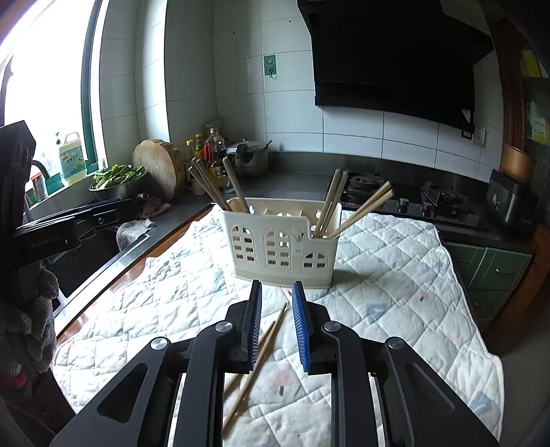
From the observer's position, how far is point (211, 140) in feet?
2.845

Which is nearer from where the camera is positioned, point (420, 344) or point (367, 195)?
point (420, 344)

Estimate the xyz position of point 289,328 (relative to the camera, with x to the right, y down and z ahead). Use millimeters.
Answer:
(23, 142, 299)

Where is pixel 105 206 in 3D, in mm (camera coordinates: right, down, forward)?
(-130, -21, 124)

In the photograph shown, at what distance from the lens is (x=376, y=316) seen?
30.0cm

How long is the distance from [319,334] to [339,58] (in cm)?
112.7

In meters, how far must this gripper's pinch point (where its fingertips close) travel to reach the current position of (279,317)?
0.206

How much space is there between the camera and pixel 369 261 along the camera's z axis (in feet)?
1.388

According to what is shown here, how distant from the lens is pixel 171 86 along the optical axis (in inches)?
29.32

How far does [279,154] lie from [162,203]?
2.238ft

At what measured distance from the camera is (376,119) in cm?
88.6

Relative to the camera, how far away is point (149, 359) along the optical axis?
0.178ft

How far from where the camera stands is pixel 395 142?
906 mm

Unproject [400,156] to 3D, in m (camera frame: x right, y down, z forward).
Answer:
(0.678, -0.416, 0.934)

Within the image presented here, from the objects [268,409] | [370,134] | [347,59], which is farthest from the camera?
[370,134]

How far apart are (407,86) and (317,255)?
99.3cm

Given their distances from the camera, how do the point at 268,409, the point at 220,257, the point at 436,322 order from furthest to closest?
1. the point at 220,257
2. the point at 436,322
3. the point at 268,409

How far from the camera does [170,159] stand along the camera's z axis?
710 millimetres

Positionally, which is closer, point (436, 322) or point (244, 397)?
point (244, 397)

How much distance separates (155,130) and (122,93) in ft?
1.078

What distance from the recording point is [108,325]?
28.1cm

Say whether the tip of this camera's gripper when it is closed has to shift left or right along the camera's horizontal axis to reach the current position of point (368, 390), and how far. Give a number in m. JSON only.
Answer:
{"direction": "right", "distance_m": 0.026}

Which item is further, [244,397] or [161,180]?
[161,180]

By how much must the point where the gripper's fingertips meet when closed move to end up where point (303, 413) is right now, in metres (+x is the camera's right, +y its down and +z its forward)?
(0.033, 0.174, 0.051)

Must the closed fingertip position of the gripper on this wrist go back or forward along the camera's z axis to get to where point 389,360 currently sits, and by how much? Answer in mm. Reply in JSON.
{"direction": "back", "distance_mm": 74}

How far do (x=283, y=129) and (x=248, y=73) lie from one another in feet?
1.353

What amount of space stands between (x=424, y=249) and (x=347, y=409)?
0.534 m
